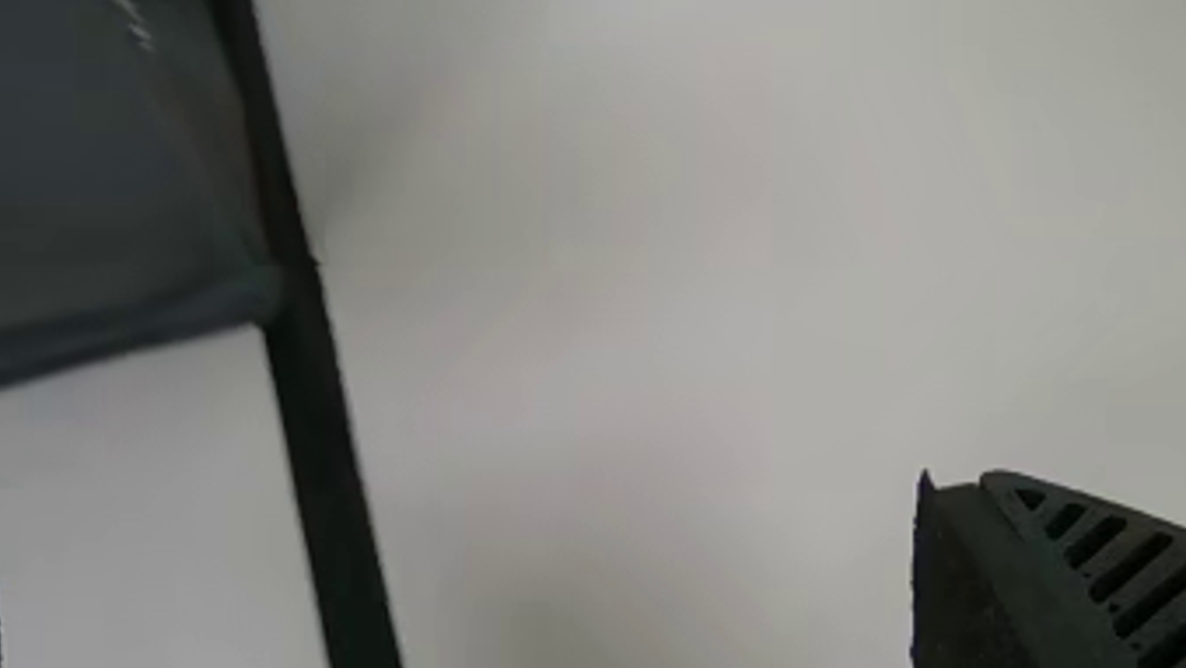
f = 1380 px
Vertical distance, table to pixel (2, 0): 15 cm
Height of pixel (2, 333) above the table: 3 cm
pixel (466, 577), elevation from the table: 0 cm
